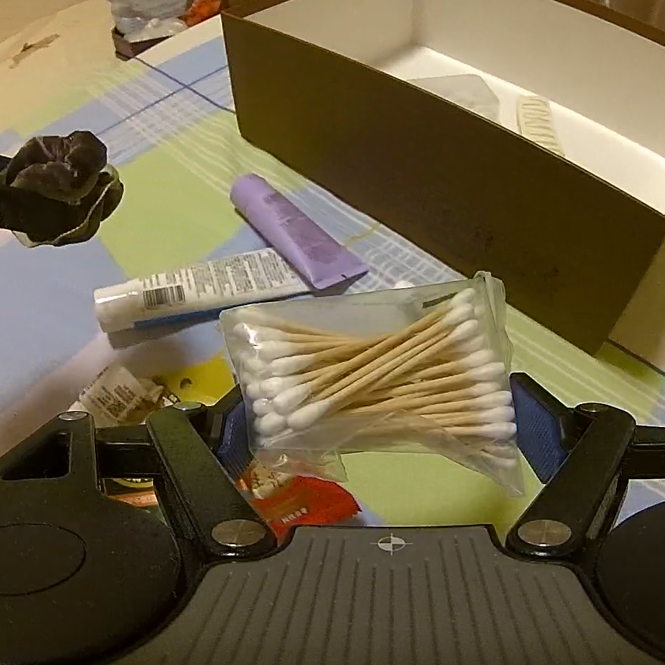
Determine the physical width of the purple tube at (296, 238). Answer: 0.031 metres
